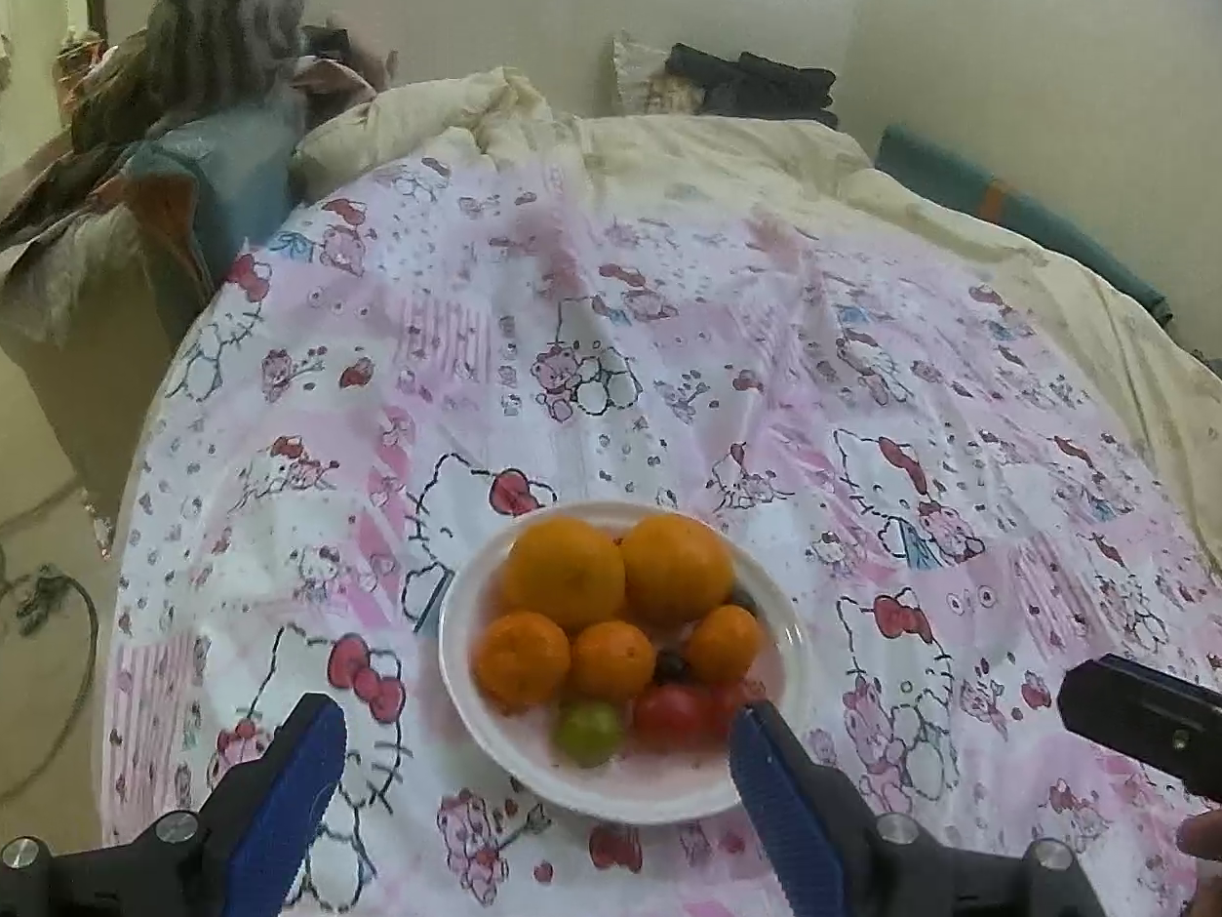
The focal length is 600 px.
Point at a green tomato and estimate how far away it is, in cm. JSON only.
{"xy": [589, 729], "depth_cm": 26.9}
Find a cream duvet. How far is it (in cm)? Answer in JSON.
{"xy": [727, 155], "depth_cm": 103.0}
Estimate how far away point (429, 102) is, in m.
0.740
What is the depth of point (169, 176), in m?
0.314
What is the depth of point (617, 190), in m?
0.790
